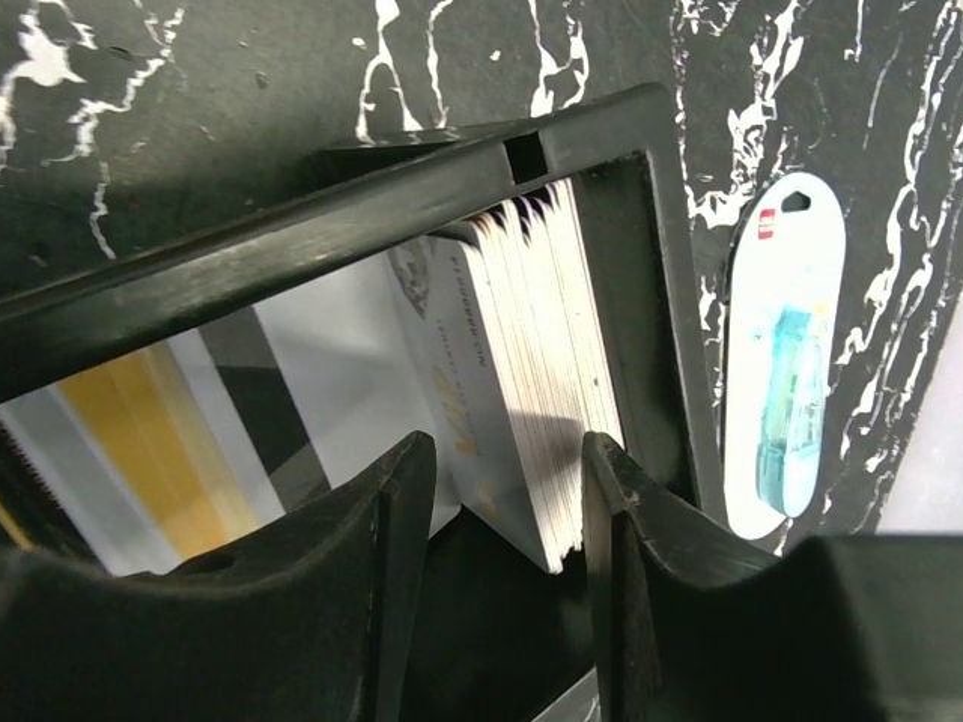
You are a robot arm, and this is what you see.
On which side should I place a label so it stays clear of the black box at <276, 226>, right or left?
Right
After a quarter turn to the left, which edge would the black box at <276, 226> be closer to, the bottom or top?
Bottom
